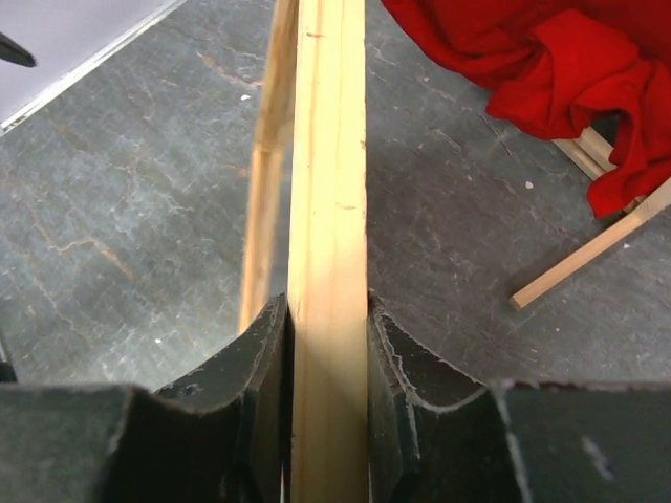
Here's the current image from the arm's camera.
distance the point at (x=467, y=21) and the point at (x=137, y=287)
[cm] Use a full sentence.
The point at (x=137, y=287) lies at a distance from the point at (x=467, y=21) of about 40.5 centimeters.
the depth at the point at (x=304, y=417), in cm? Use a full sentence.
Looking through the camera, the point at (x=304, y=417) is about 11.2 centimeters away.
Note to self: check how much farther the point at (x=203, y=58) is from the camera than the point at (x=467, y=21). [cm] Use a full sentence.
The point at (x=203, y=58) is farther from the camera than the point at (x=467, y=21) by 21.4 centimeters.
